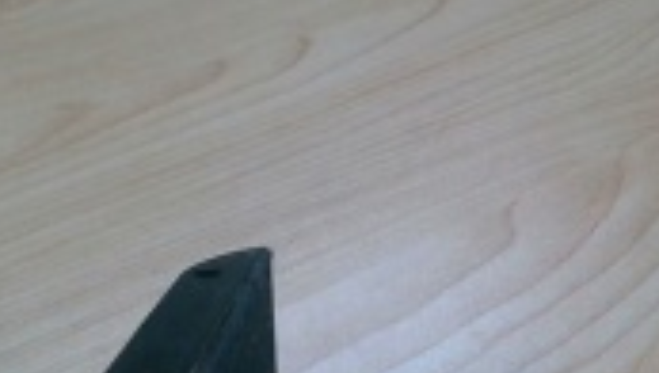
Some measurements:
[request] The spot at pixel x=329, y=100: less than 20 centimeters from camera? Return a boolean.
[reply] false
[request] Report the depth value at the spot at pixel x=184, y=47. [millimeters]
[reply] 289 millimeters from the camera.
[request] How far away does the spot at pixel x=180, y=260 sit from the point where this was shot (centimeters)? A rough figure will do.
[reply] It's 23 centimeters away.
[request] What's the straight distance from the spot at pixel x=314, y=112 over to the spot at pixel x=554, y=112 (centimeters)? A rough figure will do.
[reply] That's roughly 9 centimeters.
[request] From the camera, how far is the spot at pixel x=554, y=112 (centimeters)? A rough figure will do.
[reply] That's 29 centimeters.
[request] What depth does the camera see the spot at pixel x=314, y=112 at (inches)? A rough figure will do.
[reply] Around 11 inches.
